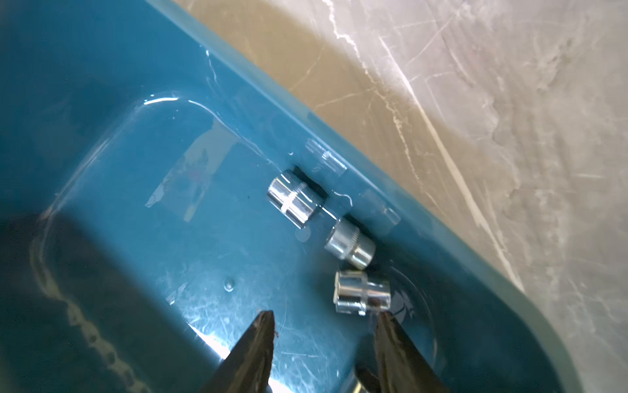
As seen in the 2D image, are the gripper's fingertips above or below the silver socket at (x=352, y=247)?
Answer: below
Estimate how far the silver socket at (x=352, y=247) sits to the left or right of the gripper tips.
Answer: right 1.6 cm
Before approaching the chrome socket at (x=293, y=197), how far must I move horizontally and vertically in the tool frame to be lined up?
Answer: left 1.3 cm, up 3.9 cm
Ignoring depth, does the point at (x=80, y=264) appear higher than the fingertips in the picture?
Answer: yes
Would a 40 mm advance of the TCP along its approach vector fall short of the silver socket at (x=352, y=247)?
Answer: no
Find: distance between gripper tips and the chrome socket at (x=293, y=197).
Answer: 5.5 cm
